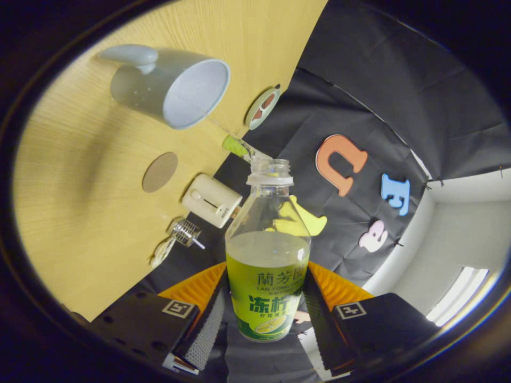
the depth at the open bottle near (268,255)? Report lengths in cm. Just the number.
9.4
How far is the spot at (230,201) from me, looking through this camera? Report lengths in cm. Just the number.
51.6
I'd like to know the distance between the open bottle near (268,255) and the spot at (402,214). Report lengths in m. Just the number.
1.284
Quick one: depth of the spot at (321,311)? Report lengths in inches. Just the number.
2.6
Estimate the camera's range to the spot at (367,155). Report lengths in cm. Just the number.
78.9
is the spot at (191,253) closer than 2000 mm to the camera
Yes
